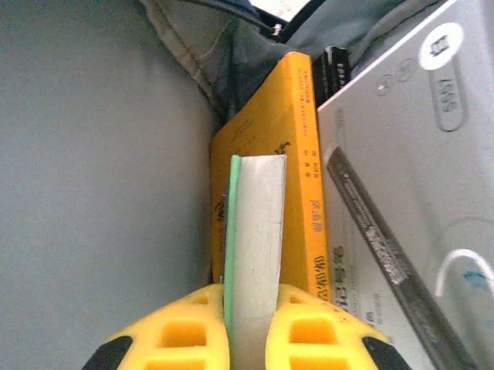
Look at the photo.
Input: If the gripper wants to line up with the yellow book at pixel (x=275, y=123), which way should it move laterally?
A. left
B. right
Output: B
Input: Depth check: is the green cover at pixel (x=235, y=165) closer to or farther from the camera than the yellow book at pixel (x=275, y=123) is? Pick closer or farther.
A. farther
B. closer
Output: B
